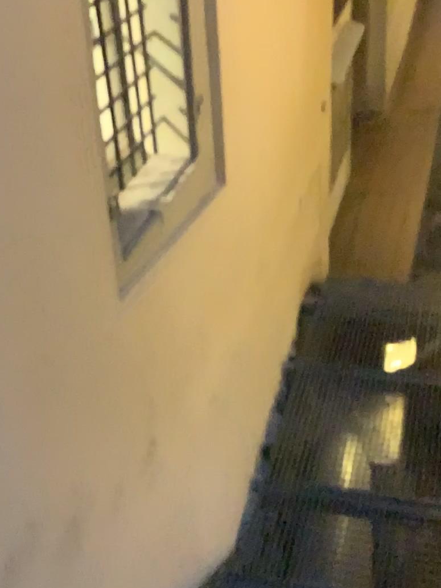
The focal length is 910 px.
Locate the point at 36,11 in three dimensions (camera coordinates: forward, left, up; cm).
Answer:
(202, 41, 64)

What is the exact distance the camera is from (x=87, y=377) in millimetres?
2544

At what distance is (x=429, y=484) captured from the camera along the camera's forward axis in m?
4.14

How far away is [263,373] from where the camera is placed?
4.65 metres

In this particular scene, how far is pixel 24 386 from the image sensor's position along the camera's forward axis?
6.96 feet

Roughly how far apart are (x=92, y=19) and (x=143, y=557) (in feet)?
6.09

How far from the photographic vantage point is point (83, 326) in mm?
2485

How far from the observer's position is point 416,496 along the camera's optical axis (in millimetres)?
4077

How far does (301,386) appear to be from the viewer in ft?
15.9

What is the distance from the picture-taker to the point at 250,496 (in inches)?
168

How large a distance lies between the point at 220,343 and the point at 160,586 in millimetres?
1092

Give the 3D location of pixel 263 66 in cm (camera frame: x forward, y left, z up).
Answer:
(415, -19, 104)

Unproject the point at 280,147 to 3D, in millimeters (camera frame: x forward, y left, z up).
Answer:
(4552, -299, 736)

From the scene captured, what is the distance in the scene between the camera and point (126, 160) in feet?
10.8

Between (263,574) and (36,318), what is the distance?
1914mm
